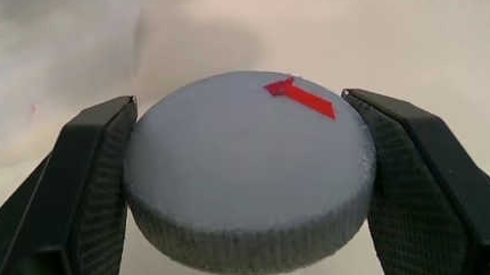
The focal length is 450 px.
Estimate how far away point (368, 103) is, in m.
0.09
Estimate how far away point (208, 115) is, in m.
0.09
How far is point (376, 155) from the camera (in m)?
0.08
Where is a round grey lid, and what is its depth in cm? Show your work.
Position in the image: (248, 169)
Opposite edges: (124, 173), (374, 173)
Apparent span = 374 - 124 = 250 px
True span ≈ 4.4 cm
Distance = focal length · true span / apparent span = 450 · 4.4 / 250 = 7.9 cm
